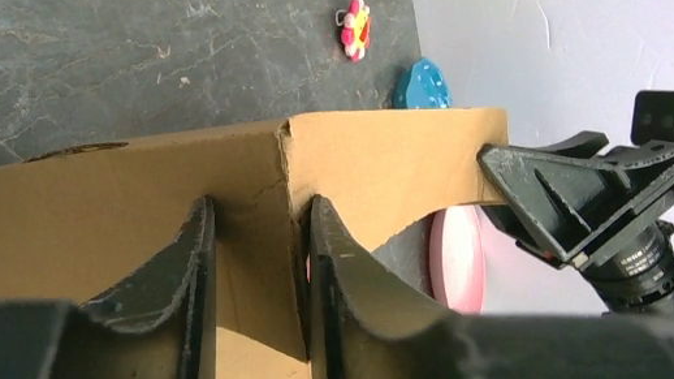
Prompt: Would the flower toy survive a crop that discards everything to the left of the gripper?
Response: yes

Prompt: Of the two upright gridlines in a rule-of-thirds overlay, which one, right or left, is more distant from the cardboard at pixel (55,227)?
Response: right

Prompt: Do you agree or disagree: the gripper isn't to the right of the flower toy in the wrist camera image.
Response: agree

